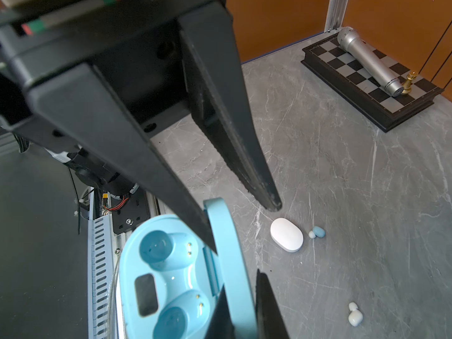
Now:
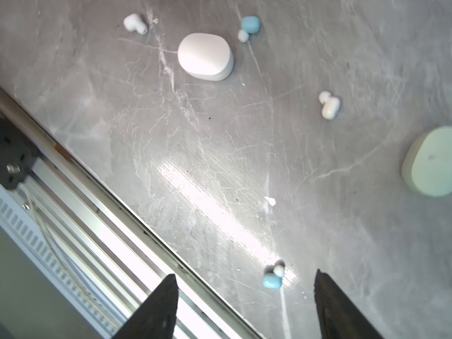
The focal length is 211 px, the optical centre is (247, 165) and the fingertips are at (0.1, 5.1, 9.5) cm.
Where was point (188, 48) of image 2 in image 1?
[278, 224]
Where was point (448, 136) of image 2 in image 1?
out of view
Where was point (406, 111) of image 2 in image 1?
out of view
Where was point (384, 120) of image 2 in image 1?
out of view
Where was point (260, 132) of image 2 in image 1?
[301, 303]
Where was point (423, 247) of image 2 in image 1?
out of view
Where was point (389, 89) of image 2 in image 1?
[398, 329]
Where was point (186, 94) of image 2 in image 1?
[262, 245]
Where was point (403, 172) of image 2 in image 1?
out of view
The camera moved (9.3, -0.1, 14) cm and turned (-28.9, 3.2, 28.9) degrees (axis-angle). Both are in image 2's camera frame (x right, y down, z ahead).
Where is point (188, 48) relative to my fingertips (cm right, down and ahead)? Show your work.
Match in image 1: (278, 224)
Lens distortion: small
Corrected for the turn = (278, 224) rotated by (28.9, -3.2, -28.9) degrees = (264, 100)
Disparity in x = 264 - 188 = 76 px
Pixels from centre = 264 - 247 = 17 px
Depth = (focal length * move right - pixels from centre * move ahead) / disparity = (211 * 9.3 - 17 * 14) / 76 = (1962.3 - 238) / 76 = 1724.3 / 76 = 22.7 cm
Right of the camera: about -6.3 cm
Down from the camera: about -11.7 cm
From the fingertips = (right, down, depth) - fingertips = (-6.3, -11.7, 22.7) - (0.1, 5.1, 9.5) = (-6.4, -16.8, 13.2) cm
Between the fingers? no
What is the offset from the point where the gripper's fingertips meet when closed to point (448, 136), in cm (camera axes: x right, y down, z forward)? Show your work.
Match in image 1: out of view, so can't triangulate
Depth by eye: about 18.5 cm
Right of the camera: about 17.7 cm
Down from the camera: about -2.3 cm
From the fingertips = (right, down, depth) - fingertips = (17.7, -2.3, 18.5) - (0.1, 5.1, 9.5) = (17.6, -7.4, 9.0) cm
Between the fingers? no
